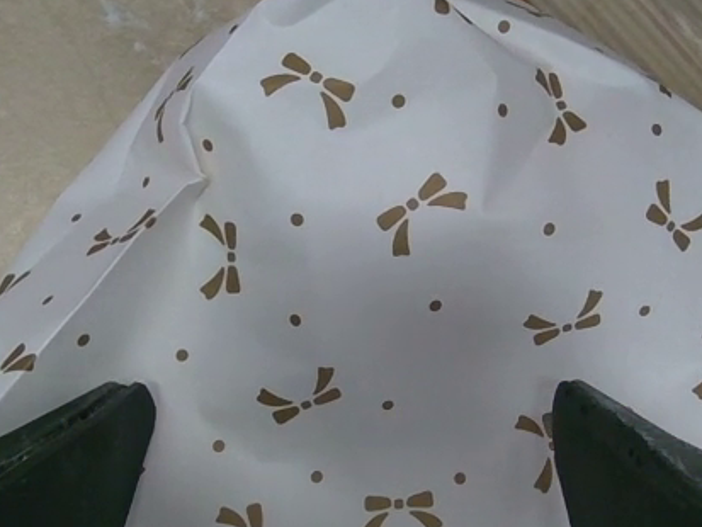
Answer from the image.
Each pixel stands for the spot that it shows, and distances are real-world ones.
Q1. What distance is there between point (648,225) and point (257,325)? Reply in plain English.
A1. Point (257,325) lies at a distance from point (648,225) of about 9 centimeters.

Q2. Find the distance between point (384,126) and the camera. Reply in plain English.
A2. The scene depth at point (384,126) is 15 centimeters.

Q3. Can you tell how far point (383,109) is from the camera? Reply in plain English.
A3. The distance between the lens and point (383,109) is 15 centimeters.

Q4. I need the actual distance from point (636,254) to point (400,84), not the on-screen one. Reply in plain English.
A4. Going straight from point (636,254) to point (400,84) covers 6 centimeters.

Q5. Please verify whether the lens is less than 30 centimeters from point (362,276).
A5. yes

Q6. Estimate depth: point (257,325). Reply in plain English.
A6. Measured from the camera, point (257,325) is 14 centimeters away.

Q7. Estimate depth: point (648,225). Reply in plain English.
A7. Point (648,225) appears at a camera distance of 16 centimeters.

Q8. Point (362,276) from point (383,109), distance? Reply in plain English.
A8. The real-world distance between point (362,276) and point (383,109) is approximately 3 centimeters.

